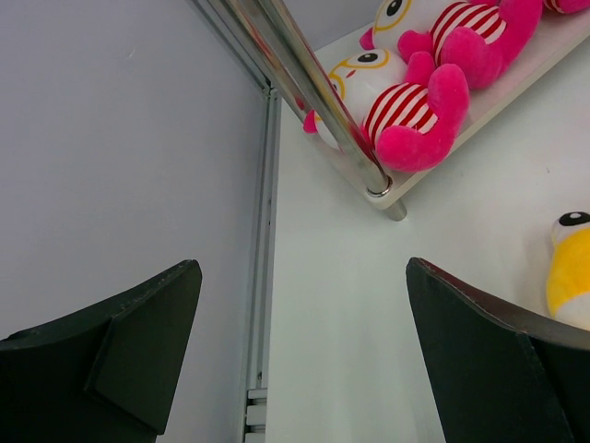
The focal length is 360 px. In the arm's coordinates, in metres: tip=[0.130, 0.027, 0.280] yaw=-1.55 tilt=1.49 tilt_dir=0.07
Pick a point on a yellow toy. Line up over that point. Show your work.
Yellow toy: at (568, 283)
Spot straight below the gripper: (445, 381)
Offset right in the image ≈ 0.116 m
Offset up in the image ≈ 0.051 m
Image right, in the arm's axes = (cos(yaw), sin(yaw)) = (cos(-1.55), sin(-1.55)) = (0.021, -1.000)
Image up, in the arm's axes = (-sin(yaw), cos(yaw)) = (1.000, 0.021)
Move = offset right · image right + offset up · image up = 0.116 · (0.021, -1.000) + 0.051 · (1.000, 0.021) = (0.053, -0.115) m
Goal = tip + move = (0.130, 0.027) + (0.053, -0.115) = (0.183, -0.088) m
Distance to move = √(0.053² + (-0.115)²) = 0.127 m
Lined up before the move (within 0.02 m)? 0.127 ≥ 0.02, so no
